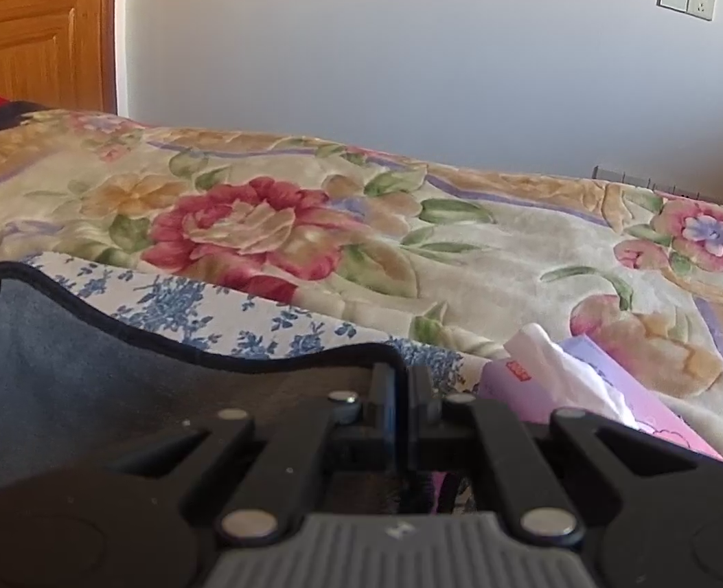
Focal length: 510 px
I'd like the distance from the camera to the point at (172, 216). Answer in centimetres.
That's 64.1 cm.

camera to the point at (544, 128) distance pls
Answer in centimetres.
Depth: 139.5 cm.

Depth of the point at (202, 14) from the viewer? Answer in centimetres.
The point at (202, 14) sits about 155.5 cm away.

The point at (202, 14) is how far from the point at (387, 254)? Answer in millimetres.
About 1482 mm.

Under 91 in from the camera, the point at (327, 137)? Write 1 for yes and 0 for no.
1

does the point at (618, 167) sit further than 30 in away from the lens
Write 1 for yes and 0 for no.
1

